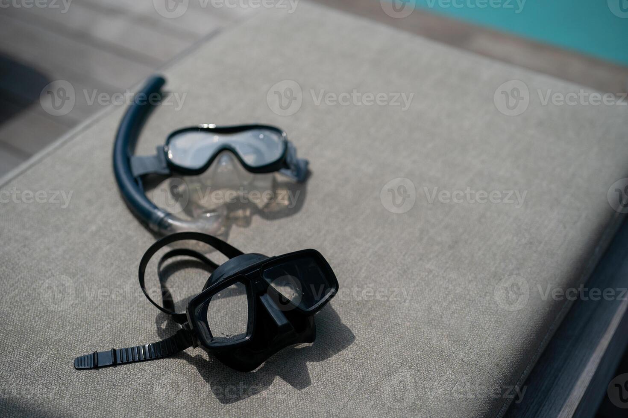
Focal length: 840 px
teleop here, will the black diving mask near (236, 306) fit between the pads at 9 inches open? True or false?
true
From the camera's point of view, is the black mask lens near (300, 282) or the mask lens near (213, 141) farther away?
the mask lens
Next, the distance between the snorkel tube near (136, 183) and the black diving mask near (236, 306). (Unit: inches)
10 inches
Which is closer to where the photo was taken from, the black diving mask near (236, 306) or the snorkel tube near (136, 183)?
the black diving mask
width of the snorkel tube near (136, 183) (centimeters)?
2 centimeters
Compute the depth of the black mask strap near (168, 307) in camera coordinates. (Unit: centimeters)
94 centimeters
